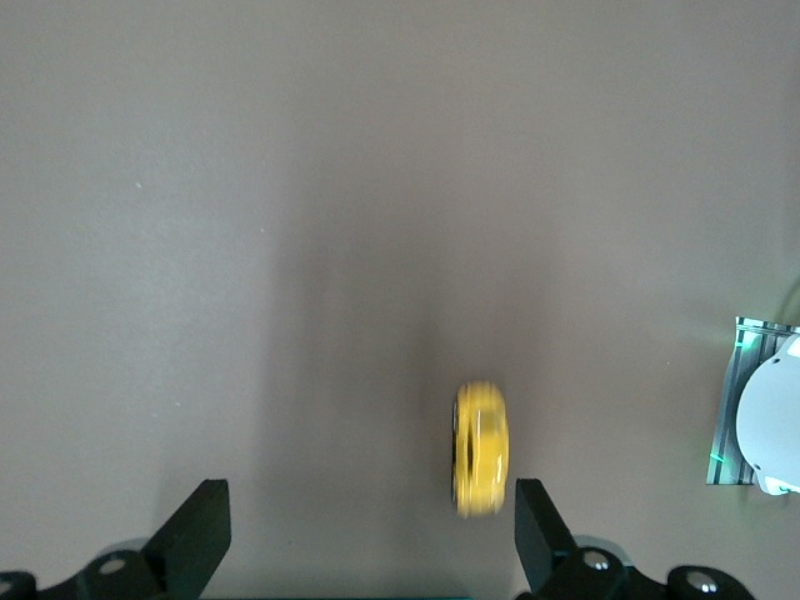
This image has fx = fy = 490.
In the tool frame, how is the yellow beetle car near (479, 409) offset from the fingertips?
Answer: Using the gripper's own axes, the move from the fingertips to the yellow beetle car near (479, 409) is 0.077m to the right, 0.054m down and 0.265m forward.
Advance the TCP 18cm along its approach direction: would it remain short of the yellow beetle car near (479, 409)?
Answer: Yep.
